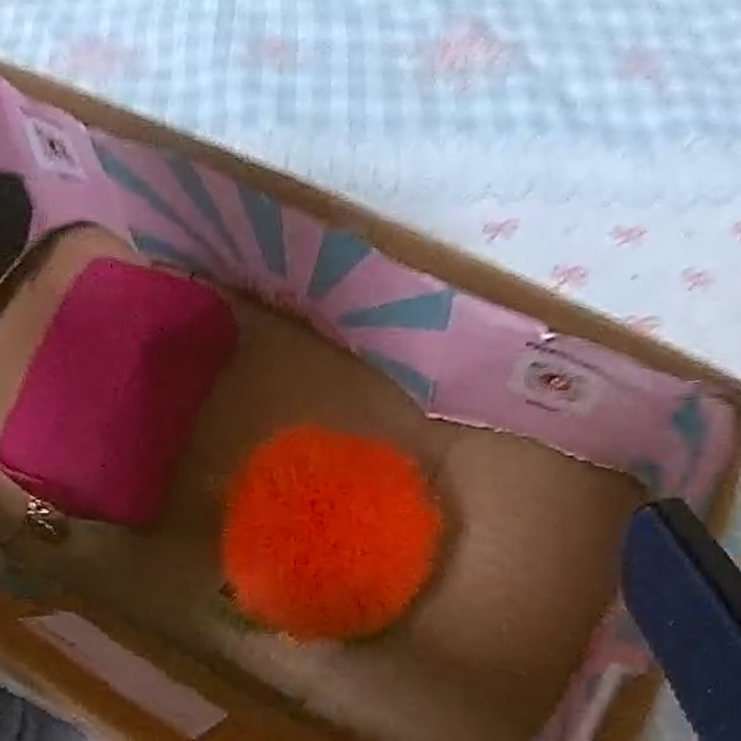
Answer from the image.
If x increases rightward in the image, is the image x of the magenta pouch minus the image x of the orange fluffy ball negative or positive? Negative.
A box must be placed so both the magenta pouch and the orange fluffy ball are to its left in the image. Which one should it sit just beside, the magenta pouch or the orange fluffy ball? The orange fluffy ball.
Starting a slow downward pan at the top of the picture, which would a viewer see before the other: the orange fluffy ball or the magenta pouch? The magenta pouch.
